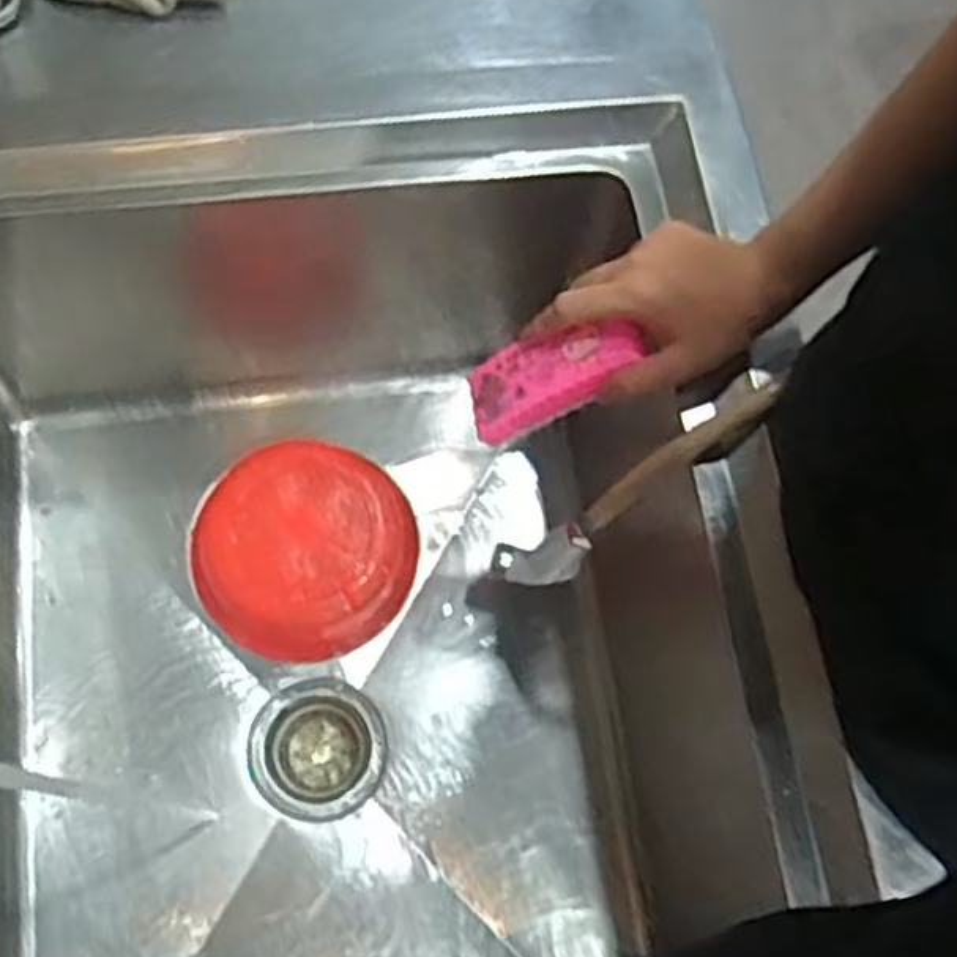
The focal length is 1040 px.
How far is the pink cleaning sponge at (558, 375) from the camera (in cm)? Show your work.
Endpoints: (473, 417), (644, 334)
Actual size ≈ 12.3 cm
Size in pixels = sqrt((644 - 473)^2 + (417 - 334)^2) = 190 px
Depth = focal length * actual size / size in pixels = 1040 * 12.3 / 190 = 67.3 cm
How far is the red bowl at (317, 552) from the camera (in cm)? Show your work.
Endpoints: (187, 552), (420, 552)
Actual size ≈ 19.6 cm
Size in pixels = 420 - 187 = 233 px
Depth = focal length * actual size / size in pixels = 1040 * 19.6 / 233 = 87.5 cm
